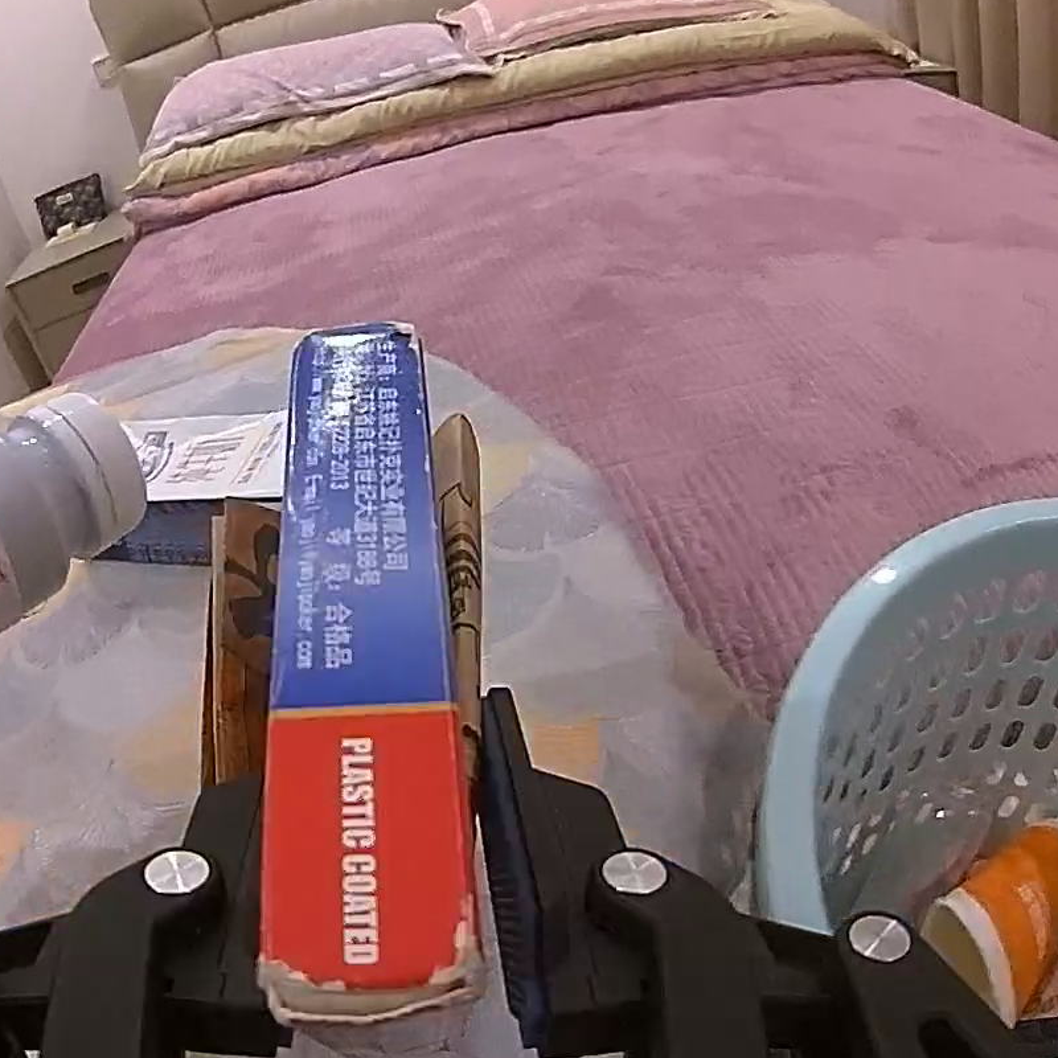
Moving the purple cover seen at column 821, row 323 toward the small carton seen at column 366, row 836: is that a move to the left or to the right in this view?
Left
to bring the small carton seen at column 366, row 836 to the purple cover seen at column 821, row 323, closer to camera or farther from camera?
Farther
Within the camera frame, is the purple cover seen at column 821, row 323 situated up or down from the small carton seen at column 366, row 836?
Up
